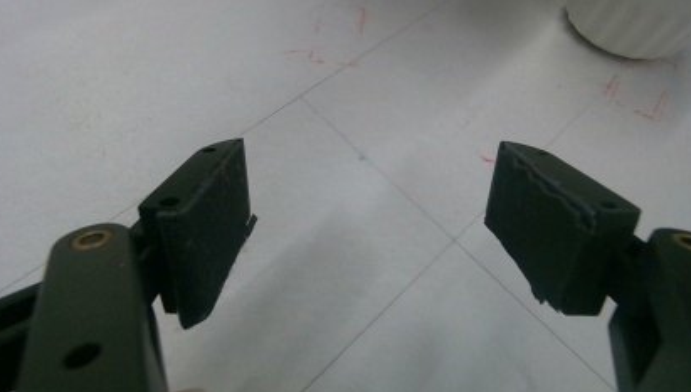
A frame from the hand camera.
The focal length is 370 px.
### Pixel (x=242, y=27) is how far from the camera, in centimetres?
The camera is 19.0 centimetres from pixel (x=242, y=27).

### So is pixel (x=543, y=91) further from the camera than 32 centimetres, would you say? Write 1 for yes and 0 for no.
0

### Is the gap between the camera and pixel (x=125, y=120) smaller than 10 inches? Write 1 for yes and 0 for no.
1

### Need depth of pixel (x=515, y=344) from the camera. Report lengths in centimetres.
12.5 centimetres from the camera.

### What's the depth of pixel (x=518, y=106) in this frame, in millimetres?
172 millimetres, roughly.

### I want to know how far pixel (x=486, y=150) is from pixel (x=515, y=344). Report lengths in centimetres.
Around 8.0 centimetres, point to point.

